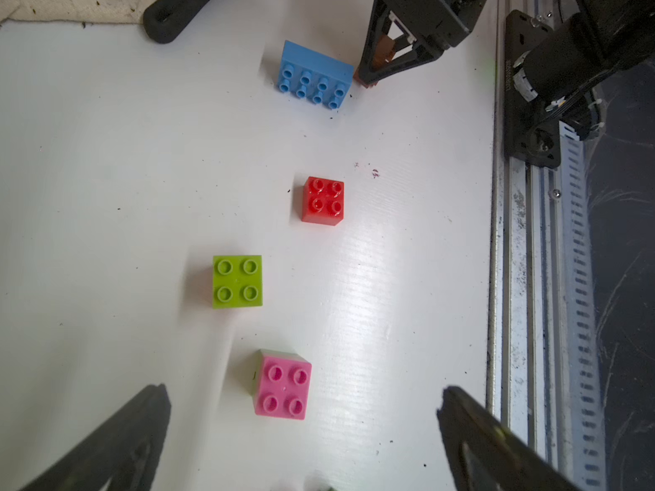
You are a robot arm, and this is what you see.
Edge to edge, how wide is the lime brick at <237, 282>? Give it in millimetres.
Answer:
about 31 mm
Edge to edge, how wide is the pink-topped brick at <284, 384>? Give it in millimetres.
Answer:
about 34 mm
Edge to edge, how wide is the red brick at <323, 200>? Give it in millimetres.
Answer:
about 34 mm
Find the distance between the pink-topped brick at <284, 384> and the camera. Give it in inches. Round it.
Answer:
about 7 in
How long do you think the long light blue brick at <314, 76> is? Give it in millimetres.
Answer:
about 62 mm
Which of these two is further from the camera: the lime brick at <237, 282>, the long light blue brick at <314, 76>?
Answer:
the long light blue brick
